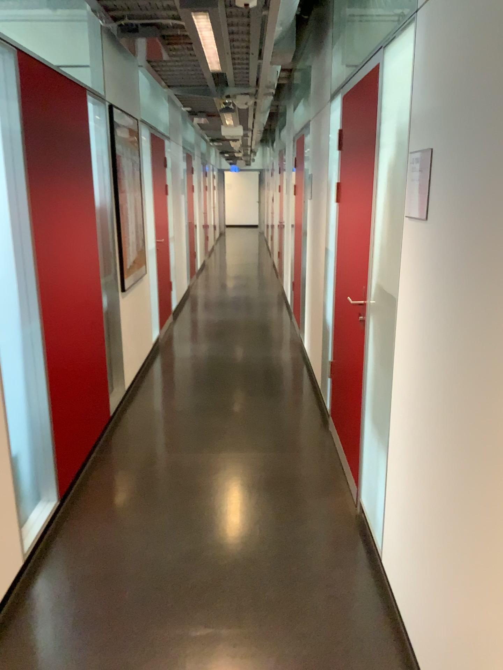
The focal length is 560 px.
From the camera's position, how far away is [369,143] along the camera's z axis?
2.93 metres

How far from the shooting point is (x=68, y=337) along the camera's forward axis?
2.92 metres

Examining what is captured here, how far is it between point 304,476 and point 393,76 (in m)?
2.09

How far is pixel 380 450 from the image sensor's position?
2389 millimetres

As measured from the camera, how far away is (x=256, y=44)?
293 cm

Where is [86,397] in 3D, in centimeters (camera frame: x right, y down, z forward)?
(-97, 42, 332)

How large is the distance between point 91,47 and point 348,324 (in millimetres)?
2537

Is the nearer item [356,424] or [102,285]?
[356,424]

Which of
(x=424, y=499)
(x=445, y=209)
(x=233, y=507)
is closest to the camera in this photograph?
(x=445, y=209)

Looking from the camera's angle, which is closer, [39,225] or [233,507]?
[39,225]

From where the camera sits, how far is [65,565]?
95.4 inches

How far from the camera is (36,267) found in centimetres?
256

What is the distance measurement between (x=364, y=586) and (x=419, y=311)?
1.22 m

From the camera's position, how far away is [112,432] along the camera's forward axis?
377 centimetres

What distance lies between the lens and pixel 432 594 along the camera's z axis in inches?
65.5

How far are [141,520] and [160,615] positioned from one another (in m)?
0.66

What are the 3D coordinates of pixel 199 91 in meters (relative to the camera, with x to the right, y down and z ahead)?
(-0.40, -1.83, 4.35)

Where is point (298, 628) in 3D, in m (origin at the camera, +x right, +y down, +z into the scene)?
(0.18, 1.11, 2.07)

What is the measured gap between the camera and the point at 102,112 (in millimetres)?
3598

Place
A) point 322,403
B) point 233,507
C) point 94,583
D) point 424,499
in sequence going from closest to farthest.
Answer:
point 424,499 → point 94,583 → point 233,507 → point 322,403

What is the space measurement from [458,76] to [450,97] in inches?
2.5

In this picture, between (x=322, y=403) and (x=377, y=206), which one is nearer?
(x=377, y=206)

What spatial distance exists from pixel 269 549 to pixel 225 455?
3.13 feet
